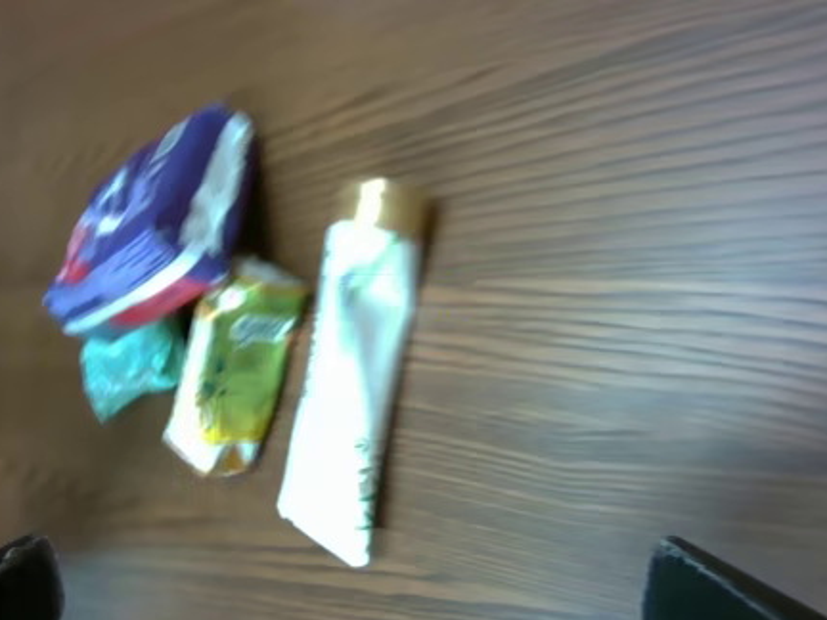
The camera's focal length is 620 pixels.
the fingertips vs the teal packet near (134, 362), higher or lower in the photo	lower
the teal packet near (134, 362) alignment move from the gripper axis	left 16 centimetres and down 13 centimetres
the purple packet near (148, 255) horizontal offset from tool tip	left 11 centimetres
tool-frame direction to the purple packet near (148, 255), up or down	down
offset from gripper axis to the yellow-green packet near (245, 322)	left 6 centimetres and down 7 centimetres
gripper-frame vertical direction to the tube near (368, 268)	down
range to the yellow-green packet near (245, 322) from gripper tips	29 centimetres
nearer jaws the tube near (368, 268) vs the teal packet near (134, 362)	the tube
